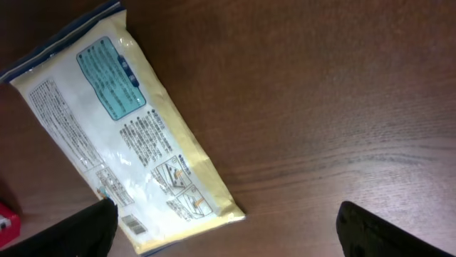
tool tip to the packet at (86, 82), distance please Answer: approximately 0.165m
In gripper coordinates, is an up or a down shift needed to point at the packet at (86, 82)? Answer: up
